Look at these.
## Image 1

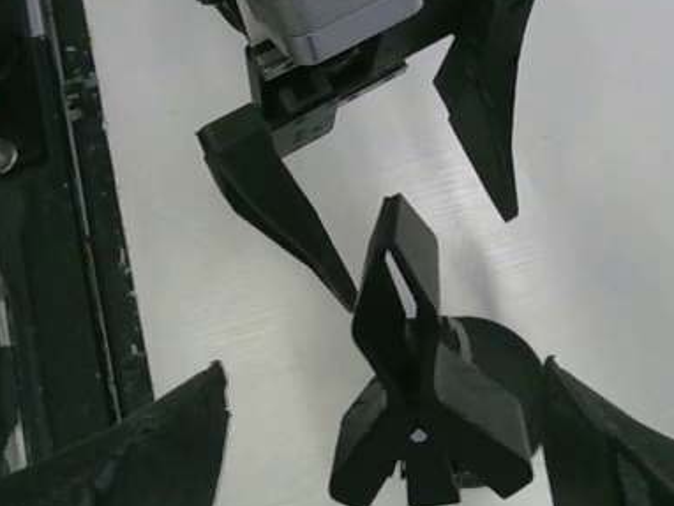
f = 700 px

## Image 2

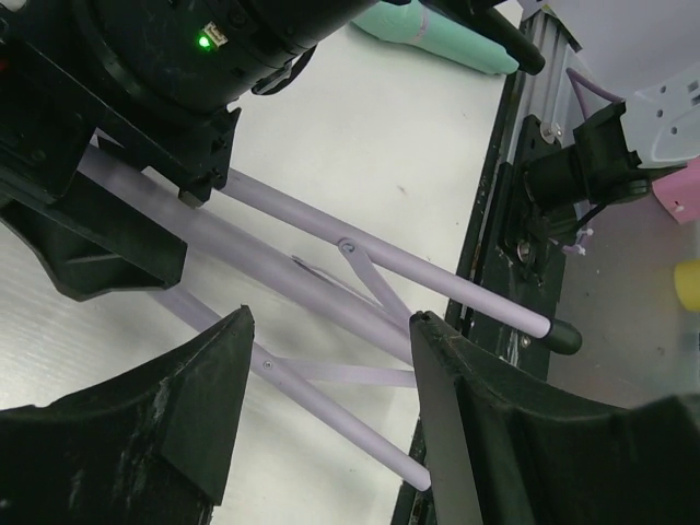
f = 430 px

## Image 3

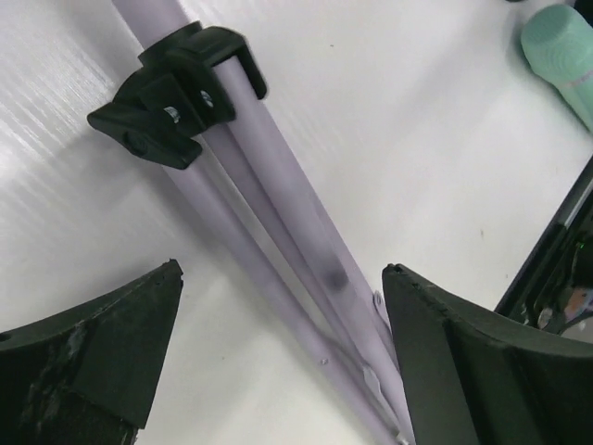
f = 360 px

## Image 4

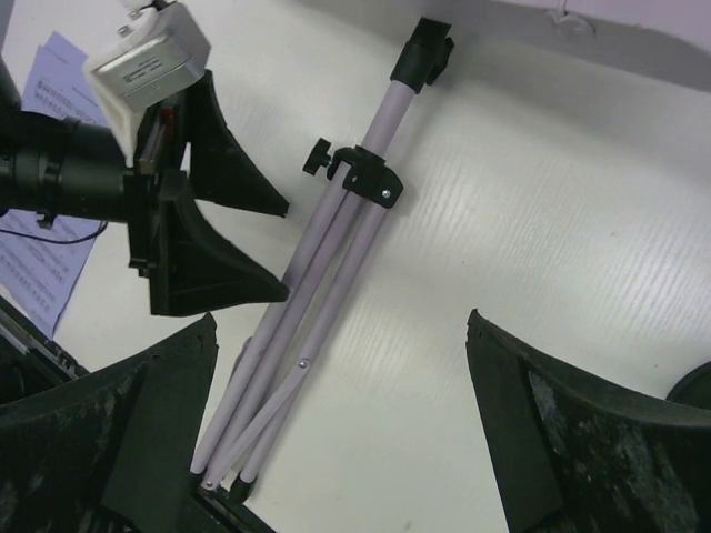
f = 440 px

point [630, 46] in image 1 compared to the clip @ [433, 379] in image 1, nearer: The clip @ [433, 379] in image 1.
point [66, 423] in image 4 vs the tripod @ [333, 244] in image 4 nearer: Point [66, 423] in image 4.
